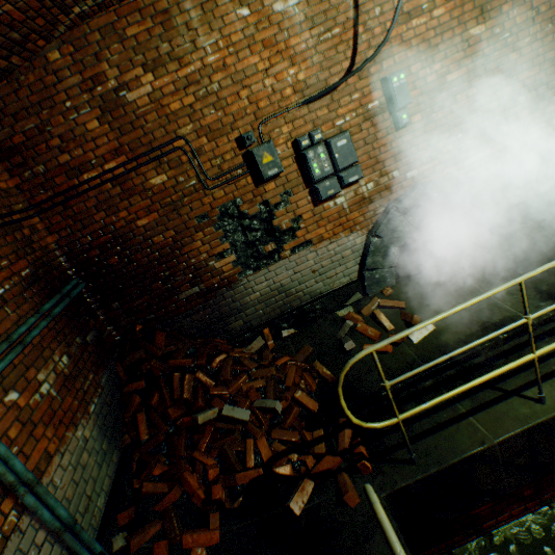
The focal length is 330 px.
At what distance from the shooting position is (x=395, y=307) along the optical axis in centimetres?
455

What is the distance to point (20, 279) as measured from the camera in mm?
3164

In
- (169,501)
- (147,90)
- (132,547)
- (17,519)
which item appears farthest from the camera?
(147,90)

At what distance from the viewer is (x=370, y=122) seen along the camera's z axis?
4130mm

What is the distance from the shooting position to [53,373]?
309 centimetres

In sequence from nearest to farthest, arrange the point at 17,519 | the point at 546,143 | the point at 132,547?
the point at 17,519 < the point at 132,547 < the point at 546,143

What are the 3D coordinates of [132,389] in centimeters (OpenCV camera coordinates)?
(-177, 134, 401)

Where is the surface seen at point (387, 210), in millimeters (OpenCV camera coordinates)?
(1447, -906, 4476)

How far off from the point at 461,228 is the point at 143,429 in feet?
16.2

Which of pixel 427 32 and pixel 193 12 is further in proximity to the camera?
pixel 427 32

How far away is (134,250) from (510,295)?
4660 mm

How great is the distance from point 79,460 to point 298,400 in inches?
87.4

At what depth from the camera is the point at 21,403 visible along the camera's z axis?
8.60 ft

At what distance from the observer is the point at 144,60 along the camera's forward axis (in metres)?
3.44

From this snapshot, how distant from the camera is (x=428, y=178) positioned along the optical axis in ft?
14.9

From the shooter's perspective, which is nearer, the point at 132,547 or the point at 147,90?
the point at 132,547

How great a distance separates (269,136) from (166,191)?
1422 mm

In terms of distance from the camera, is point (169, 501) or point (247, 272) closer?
point (169, 501)

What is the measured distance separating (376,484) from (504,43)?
5194 mm

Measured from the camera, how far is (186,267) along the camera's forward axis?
4317 millimetres

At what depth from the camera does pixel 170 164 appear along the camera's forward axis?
3851mm

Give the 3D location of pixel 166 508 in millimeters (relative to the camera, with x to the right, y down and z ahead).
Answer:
(-1048, 2157, 3182)

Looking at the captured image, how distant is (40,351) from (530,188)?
253 inches
